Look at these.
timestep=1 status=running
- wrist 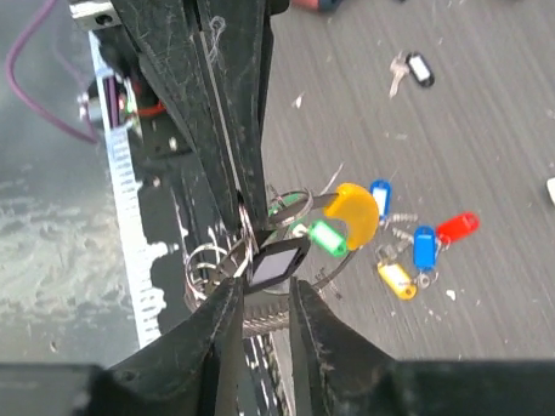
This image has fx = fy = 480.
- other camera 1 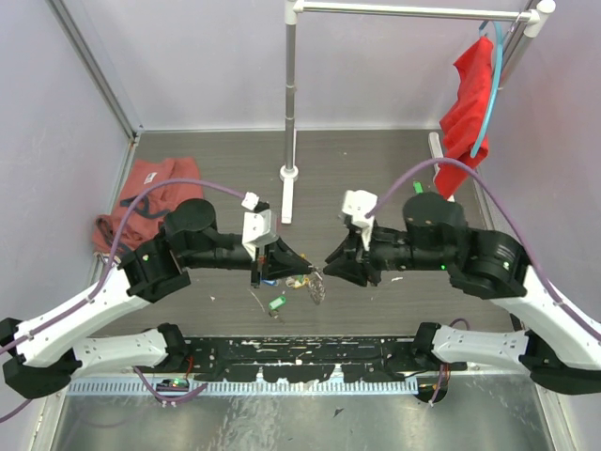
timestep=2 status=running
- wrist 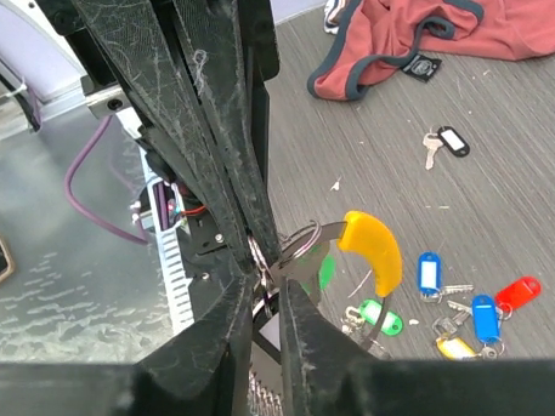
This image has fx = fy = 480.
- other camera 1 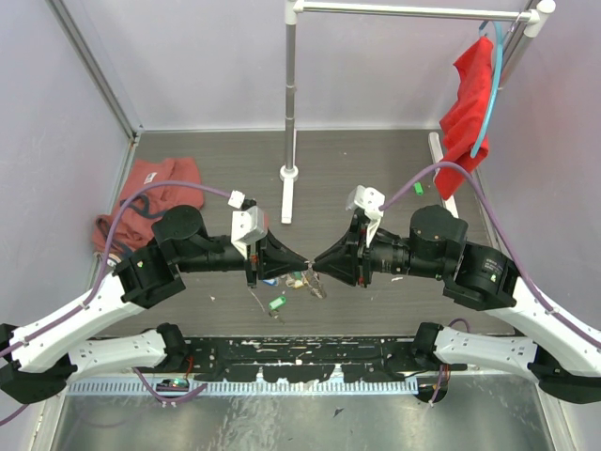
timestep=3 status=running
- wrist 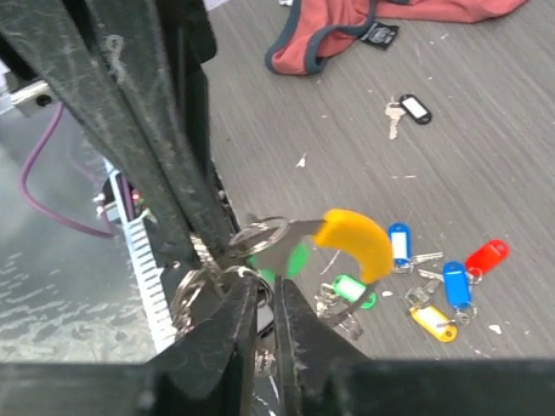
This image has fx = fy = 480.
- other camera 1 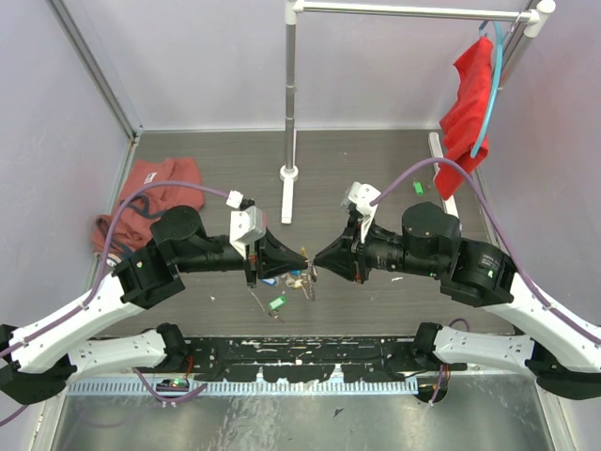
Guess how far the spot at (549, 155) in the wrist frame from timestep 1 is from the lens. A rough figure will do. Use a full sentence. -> The camera sees the spot at (549, 155) in the wrist frame from timestep 1 at a depth of 0.52m.
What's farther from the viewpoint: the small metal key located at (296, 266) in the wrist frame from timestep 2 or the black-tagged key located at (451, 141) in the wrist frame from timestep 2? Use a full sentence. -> Of the small metal key located at (296, 266) in the wrist frame from timestep 2 and the black-tagged key located at (451, 141) in the wrist frame from timestep 2, the more distant from the viewpoint is the black-tagged key.
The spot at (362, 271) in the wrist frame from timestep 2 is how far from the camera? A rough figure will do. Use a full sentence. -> The range from the camera to the spot at (362, 271) in the wrist frame from timestep 2 is 0.52m.
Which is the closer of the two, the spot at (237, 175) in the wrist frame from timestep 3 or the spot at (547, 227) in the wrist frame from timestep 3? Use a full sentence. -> Of the spot at (237, 175) in the wrist frame from timestep 3 and the spot at (547, 227) in the wrist frame from timestep 3, the camera is closer to the spot at (547, 227) in the wrist frame from timestep 3.
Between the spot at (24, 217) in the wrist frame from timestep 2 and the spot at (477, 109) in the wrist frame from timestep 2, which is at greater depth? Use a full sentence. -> Between the spot at (477, 109) in the wrist frame from timestep 2 and the spot at (24, 217) in the wrist frame from timestep 2, the one that lies farther from the camera is the spot at (24, 217) in the wrist frame from timestep 2.
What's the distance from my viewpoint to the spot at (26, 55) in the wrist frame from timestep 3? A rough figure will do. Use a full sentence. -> The estimated depth of the spot at (26, 55) in the wrist frame from timestep 3 from the camera is 0.12m.
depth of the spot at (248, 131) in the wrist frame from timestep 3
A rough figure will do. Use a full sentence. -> The distance between the camera and the spot at (248, 131) in the wrist frame from timestep 3 comes out to 0.62m.
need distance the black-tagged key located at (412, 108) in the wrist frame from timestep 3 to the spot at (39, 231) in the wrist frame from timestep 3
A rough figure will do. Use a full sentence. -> The segment joining the black-tagged key located at (412, 108) in the wrist frame from timestep 3 and the spot at (39, 231) in the wrist frame from timestep 3 has a length of 0.50m.
